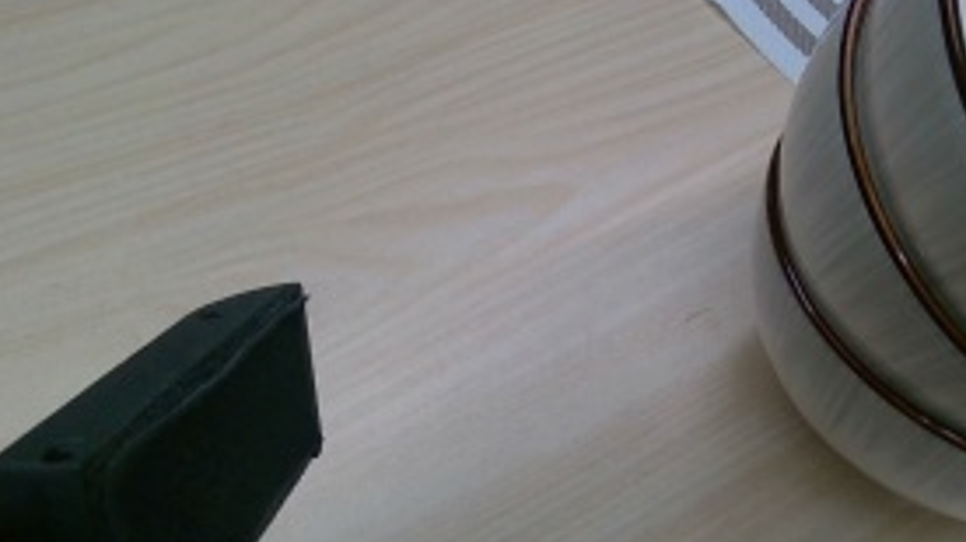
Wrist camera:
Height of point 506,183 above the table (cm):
0.0
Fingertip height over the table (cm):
8.8
